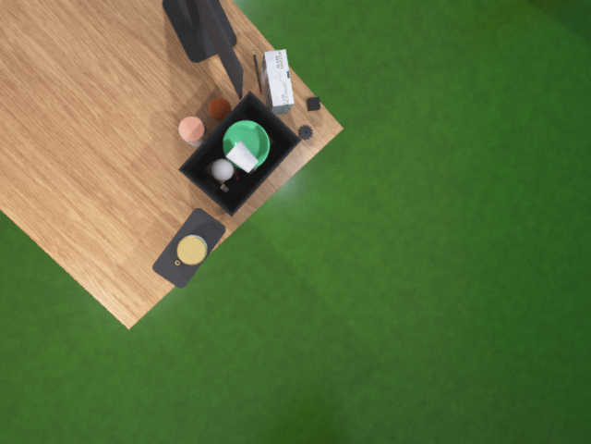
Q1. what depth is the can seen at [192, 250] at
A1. 1.27 m

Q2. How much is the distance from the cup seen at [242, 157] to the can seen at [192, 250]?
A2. 0.31 m

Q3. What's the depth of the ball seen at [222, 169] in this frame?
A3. 1.30 m

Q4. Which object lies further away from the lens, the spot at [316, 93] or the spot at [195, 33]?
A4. the spot at [316, 93]

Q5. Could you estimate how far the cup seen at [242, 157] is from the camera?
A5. 1.27 m

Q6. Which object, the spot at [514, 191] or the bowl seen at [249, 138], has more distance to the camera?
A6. the spot at [514, 191]

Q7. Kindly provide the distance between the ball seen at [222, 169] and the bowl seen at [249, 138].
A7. 0.15 m

